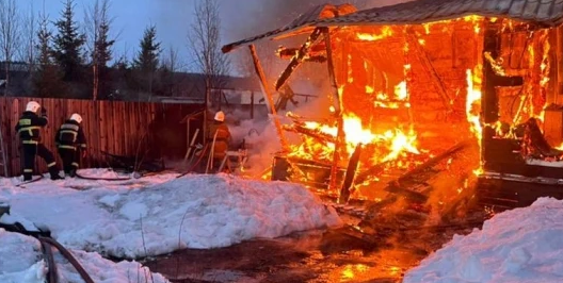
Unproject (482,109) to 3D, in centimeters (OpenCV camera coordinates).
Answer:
(319, -52, 956)

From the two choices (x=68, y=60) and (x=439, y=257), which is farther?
(x=68, y=60)

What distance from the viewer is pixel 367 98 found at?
13.5 meters

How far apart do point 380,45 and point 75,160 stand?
7.20 meters

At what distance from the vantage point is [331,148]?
1263 cm

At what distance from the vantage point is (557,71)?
9.96 meters

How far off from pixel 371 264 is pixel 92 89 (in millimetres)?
24191

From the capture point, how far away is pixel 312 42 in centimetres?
1132

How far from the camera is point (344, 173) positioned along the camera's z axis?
11.4 metres

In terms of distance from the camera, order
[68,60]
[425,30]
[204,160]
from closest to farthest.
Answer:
1. [425,30]
2. [204,160]
3. [68,60]

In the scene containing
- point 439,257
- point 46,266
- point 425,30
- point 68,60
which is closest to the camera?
point 46,266

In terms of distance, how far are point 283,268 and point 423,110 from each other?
6.57 metres

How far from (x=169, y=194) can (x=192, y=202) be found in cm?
58

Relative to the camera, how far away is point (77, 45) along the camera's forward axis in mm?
28438

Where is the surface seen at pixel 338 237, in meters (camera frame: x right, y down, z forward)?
(0.77, 1.31, 8.12)

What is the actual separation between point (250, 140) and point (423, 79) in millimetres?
8115

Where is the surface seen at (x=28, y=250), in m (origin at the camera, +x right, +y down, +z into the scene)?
(-2.19, 0.95, 5.06)

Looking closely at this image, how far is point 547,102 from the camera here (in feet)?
33.5

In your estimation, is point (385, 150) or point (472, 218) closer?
point (472, 218)

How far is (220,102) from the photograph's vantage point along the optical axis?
23.3 m

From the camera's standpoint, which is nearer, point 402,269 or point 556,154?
point 402,269

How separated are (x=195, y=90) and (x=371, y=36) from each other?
2678cm

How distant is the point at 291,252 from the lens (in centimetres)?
752
